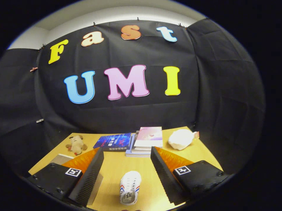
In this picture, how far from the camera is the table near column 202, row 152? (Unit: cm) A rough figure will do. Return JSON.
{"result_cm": 43}
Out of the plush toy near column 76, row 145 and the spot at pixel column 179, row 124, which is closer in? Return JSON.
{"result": "plush toy near column 76, row 145"}
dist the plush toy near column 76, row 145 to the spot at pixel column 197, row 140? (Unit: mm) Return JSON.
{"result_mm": 870}
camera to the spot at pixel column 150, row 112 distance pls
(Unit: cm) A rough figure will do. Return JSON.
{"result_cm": 87}
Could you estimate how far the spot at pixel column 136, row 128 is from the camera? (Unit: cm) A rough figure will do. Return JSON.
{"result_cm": 90}
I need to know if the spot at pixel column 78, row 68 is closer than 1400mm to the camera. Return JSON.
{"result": true}
